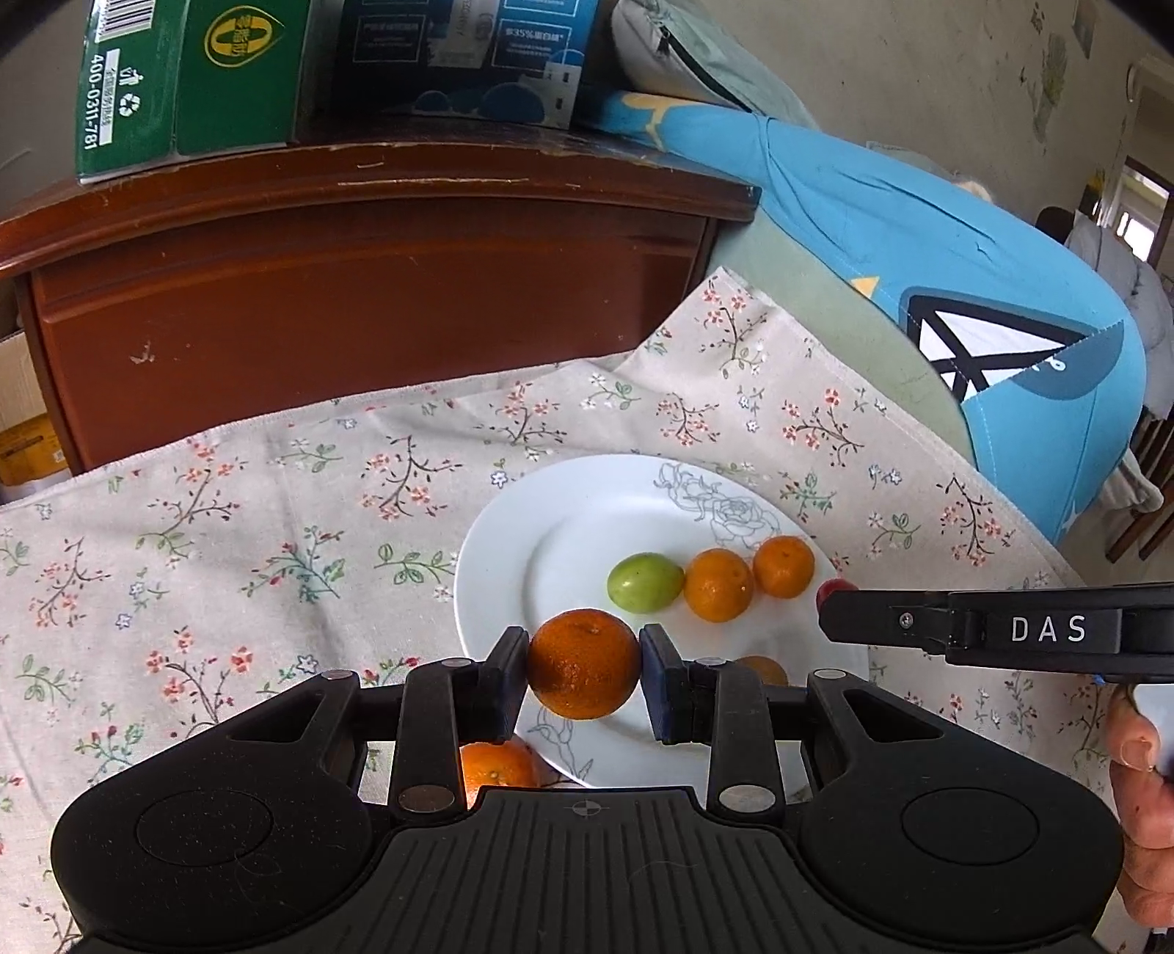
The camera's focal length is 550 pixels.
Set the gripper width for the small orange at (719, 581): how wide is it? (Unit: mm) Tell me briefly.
I'd say 34 millimeters.
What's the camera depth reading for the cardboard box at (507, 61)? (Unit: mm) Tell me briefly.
Maybe 367 millimeters.
